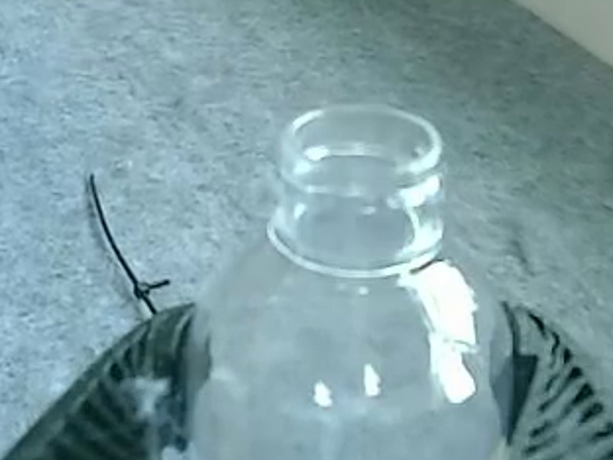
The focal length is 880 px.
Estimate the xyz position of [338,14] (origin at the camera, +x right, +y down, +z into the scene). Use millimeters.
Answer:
(20, -134, 542)

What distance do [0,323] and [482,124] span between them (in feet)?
0.864

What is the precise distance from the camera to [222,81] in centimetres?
46.3

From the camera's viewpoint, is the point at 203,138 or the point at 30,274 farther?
the point at 203,138

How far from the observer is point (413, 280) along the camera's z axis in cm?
11.0

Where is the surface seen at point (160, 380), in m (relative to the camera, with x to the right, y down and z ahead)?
(-0.018, 0.018, 0.112)

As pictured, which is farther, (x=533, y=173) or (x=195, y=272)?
(x=533, y=173)

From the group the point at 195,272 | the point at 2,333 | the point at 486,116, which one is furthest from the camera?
the point at 486,116

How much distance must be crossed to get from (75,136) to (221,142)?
65 millimetres

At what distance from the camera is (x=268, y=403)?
112mm

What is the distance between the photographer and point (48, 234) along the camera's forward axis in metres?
0.359

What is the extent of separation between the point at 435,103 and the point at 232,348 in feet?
1.254

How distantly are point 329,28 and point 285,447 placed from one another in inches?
17.31

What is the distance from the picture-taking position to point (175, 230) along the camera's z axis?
371mm

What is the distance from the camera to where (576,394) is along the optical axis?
102 millimetres

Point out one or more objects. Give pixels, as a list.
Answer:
- thin black tie [140, 289]

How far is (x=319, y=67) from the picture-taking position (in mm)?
490

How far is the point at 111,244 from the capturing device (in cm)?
35.9
